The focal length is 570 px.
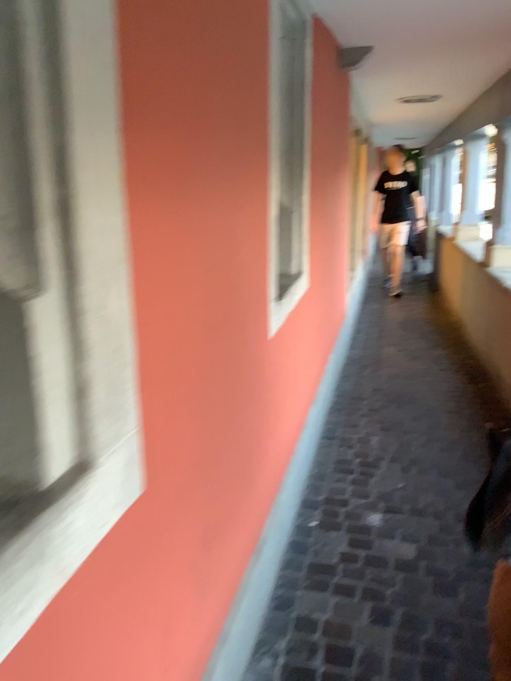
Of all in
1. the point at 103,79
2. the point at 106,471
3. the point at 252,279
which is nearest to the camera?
the point at 103,79

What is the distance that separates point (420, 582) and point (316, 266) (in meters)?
1.90

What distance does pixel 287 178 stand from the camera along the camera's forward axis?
2.39 metres

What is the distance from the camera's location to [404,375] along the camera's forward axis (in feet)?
13.6

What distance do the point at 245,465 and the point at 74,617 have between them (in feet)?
2.89

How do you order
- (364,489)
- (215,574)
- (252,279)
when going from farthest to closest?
(364,489), (252,279), (215,574)

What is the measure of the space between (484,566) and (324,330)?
5.85 feet

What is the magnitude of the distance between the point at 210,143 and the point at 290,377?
1314 mm

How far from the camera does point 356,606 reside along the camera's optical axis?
1.88 meters

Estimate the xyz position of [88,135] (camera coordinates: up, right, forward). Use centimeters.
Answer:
(25, -21, 72)

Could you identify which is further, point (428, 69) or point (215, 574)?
point (428, 69)

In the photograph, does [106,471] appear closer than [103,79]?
No

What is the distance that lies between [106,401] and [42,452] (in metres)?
0.12

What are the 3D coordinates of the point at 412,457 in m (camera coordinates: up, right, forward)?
(-0.64, 0.81, 2.89)

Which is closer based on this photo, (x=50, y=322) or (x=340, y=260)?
(x=50, y=322)

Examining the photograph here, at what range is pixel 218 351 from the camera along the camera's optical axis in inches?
50.8

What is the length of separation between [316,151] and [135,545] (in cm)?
279

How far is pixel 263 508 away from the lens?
6.23 ft

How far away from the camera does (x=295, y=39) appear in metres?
2.27

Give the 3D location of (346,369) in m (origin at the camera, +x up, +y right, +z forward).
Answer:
(-0.28, 0.70, 4.29)

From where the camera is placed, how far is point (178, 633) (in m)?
1.16

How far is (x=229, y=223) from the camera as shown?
51.5 inches

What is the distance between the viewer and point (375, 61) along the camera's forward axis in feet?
11.6
